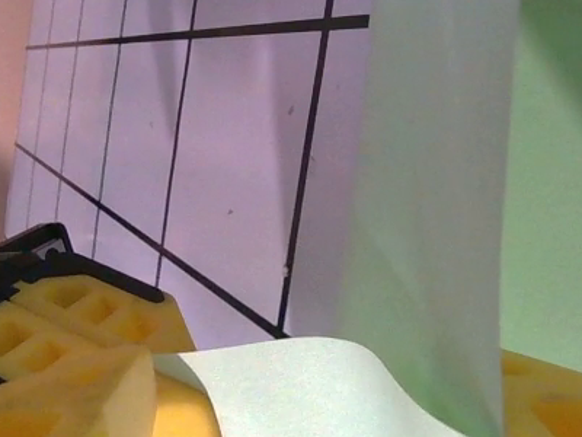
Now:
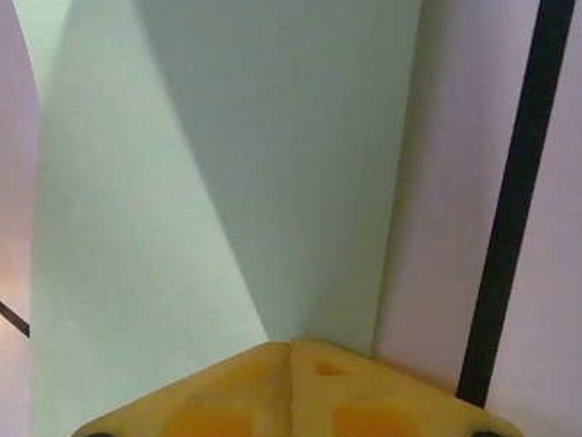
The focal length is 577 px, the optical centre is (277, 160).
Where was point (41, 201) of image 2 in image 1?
[276, 208]
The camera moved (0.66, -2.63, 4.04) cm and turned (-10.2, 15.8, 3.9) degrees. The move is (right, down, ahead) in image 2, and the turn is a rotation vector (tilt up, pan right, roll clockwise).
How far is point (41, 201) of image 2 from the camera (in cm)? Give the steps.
In image 1: (276, 208)
Lens distortion: small
Without the rotation = (276, 208) rotated by (10.2, -15.8, -3.9) degrees = (112, 110)
Disparity in y = 110 − 201 = -91 px
Pixels from centre = 110 − 160 = -50 px
Depth = (focal length × move down − pixels from centre × move ahead) / disparity = (577 × (-2.63) − (-50) × 4.04) / (-91) = (-1517.51 − (-202)) / (-91) = -1315.51 / (-91) = 14.5 cm
